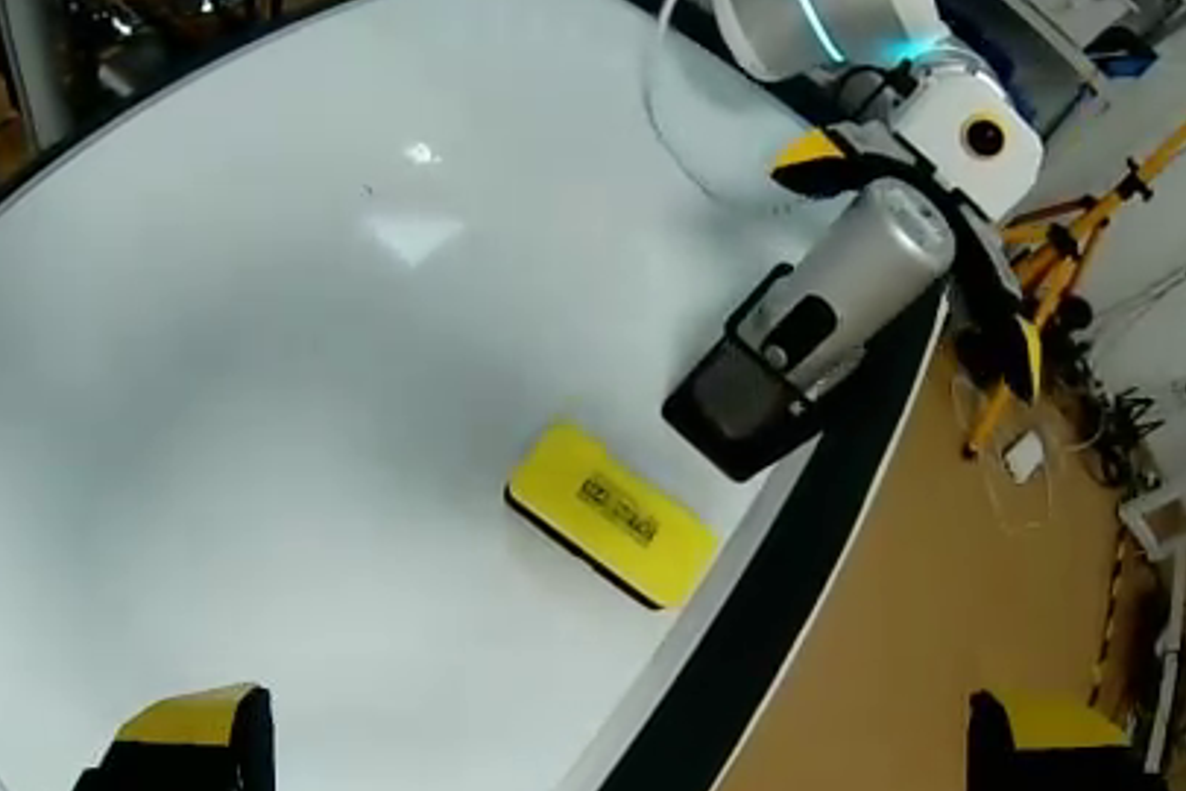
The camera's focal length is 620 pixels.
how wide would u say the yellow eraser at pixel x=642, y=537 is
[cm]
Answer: about 5.4 cm
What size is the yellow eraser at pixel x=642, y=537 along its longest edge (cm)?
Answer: about 11.0 cm
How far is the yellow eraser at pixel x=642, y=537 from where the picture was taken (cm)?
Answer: about 31.7 cm
